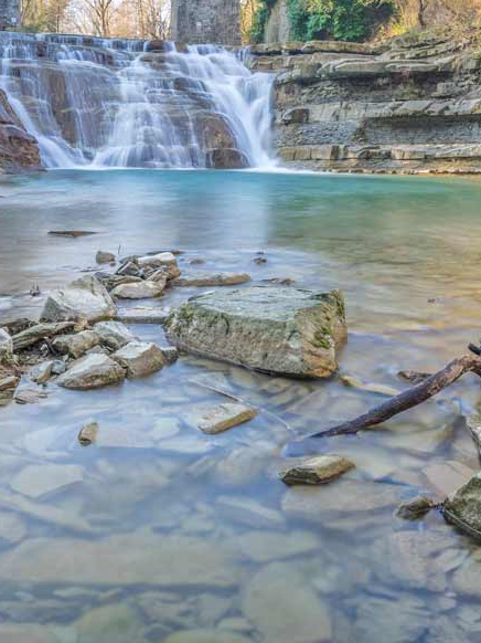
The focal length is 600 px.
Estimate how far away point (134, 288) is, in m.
2.932
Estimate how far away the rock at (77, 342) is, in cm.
208.4
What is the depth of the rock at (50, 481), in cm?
133.5
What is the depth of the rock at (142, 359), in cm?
197.5
